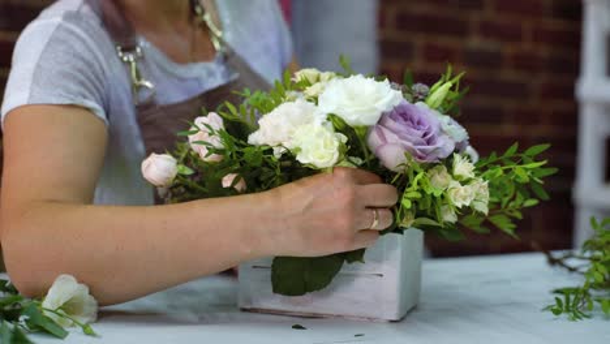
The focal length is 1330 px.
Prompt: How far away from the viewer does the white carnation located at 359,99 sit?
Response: 50.6in

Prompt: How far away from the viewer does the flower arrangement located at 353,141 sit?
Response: 52.3in

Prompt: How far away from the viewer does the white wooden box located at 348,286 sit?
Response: 55.3in

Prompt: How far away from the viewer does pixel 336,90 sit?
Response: 51.2in

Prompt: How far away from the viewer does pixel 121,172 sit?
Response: 66.9in

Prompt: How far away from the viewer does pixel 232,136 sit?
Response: 53.4in

